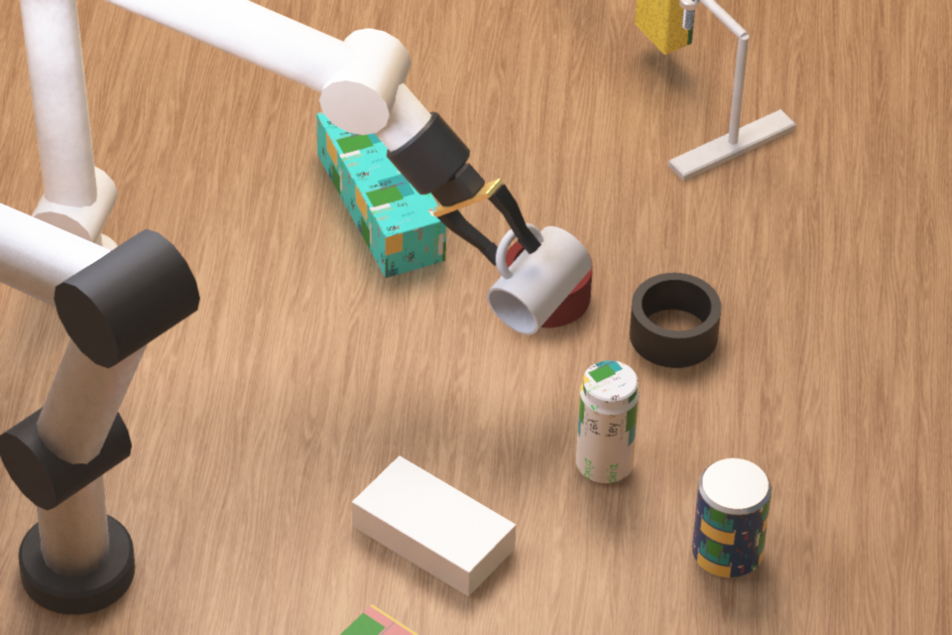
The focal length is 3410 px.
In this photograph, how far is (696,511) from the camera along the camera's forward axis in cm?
346.0

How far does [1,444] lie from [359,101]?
501 mm

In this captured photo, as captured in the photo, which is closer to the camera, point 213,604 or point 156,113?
point 213,604

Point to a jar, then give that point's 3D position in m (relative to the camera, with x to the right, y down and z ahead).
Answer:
(607, 422), at (0.135, 0.107, 3.496)

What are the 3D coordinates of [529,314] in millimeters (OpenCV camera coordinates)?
(55, -4, 3560)

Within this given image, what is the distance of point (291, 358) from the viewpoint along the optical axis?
3686 mm

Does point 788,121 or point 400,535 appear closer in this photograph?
point 400,535

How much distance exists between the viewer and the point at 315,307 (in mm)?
3739

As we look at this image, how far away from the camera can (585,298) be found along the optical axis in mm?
3723

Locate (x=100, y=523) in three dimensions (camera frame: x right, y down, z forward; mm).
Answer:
(-374, 205, 3399)

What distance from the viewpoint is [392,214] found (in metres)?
3.75

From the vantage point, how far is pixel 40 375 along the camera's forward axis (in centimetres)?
366.2

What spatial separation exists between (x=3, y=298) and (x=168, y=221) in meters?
0.21

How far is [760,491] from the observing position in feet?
11.24

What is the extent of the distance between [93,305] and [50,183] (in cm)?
64.3

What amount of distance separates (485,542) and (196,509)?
1.017ft

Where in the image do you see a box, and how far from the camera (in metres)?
[433,525], 3.479 metres

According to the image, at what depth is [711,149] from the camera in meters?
3.90

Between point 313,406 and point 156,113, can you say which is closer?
point 313,406
